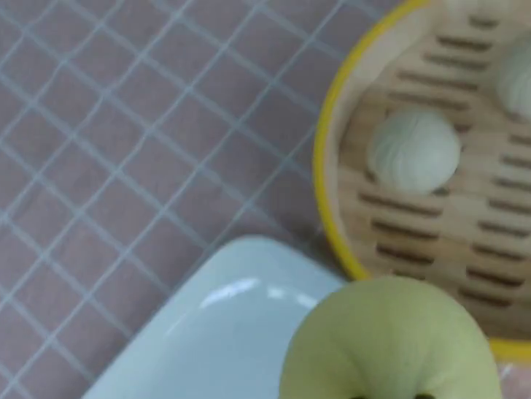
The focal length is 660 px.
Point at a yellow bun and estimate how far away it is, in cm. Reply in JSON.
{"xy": [389, 344], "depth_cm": 11.8}
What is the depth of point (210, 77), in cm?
46.5
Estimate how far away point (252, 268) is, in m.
0.41
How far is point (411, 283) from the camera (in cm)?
13.1
